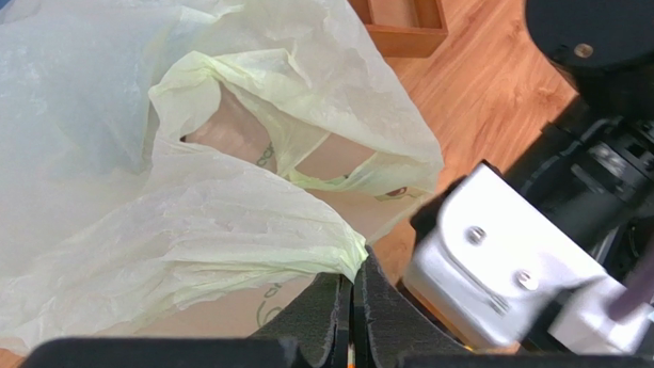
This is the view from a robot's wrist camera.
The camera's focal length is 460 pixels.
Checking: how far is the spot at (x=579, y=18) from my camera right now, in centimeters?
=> 13.6 centimetres
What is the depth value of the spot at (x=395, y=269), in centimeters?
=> 45.8 centimetres
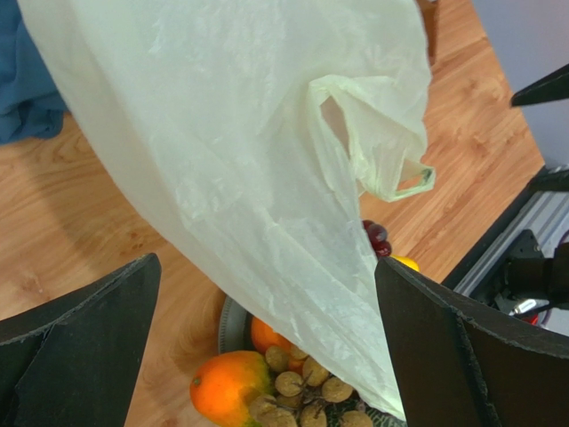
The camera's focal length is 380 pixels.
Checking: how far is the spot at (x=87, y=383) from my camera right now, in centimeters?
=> 9.0 centimetres
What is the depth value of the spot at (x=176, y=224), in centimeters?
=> 22.1 centimetres
